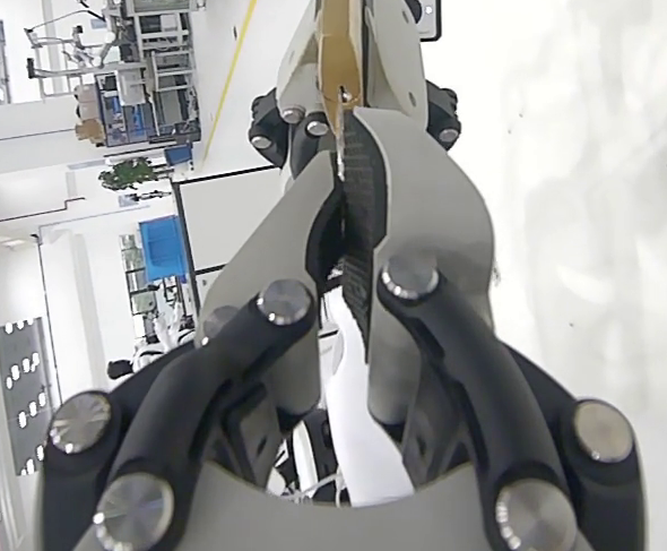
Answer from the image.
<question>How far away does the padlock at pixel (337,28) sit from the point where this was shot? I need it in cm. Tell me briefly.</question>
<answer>The estimated depth of the padlock at pixel (337,28) from the camera is 14.7 cm.</answer>
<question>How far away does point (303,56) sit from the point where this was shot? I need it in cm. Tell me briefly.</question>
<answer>The estimated depth of point (303,56) from the camera is 17.7 cm.</answer>
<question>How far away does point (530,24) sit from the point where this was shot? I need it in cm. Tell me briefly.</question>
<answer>The estimated depth of point (530,24) from the camera is 40.6 cm.</answer>
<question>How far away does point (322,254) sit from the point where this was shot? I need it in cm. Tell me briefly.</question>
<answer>The estimated depth of point (322,254) from the camera is 10.9 cm.</answer>
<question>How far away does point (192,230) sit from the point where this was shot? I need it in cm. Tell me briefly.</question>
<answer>The estimated depth of point (192,230) from the camera is 224.0 cm.</answer>
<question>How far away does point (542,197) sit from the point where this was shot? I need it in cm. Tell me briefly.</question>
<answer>The estimated depth of point (542,197) from the camera is 46.6 cm.</answer>
